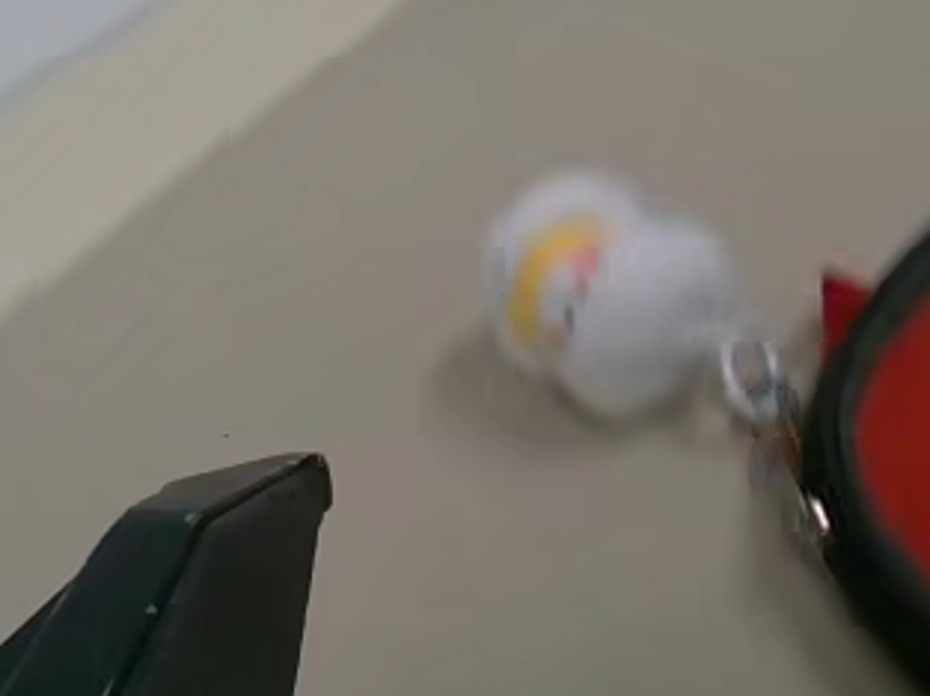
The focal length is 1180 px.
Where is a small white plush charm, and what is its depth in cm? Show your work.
Location: (601, 298)
Edge pixels: (547, 382), (650, 204)
Apparent span = √((650 − 547)² + (382 − 204)²) = 206 px
Real span ≈ 4.7 cm
Distance from the camera = focal length × real span / apparent span = 1180 × 4.7 / 206 = 26.9 cm
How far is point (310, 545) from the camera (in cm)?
9.8
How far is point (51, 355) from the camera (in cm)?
37.7
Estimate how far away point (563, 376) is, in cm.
26.6
